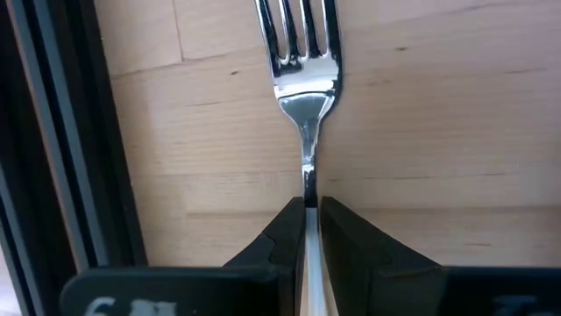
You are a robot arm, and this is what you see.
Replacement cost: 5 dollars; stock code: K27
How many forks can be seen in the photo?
Just one
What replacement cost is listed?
The listed replacement cost is 5 dollars.
Should the end effector go left or right so it's aligned with the point at (53, 132)?
Left.
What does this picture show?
A shiny metal fork lies on a light wooden surface between the black jaws of a gripper, with a dark striped edge along the left side.
